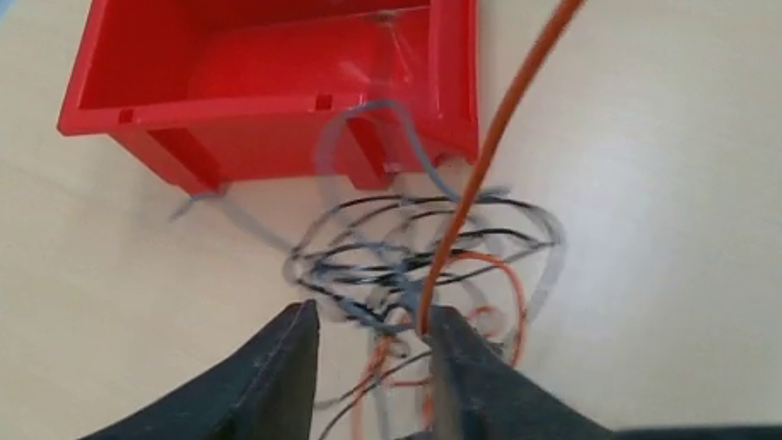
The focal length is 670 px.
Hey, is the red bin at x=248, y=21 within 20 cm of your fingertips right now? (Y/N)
N

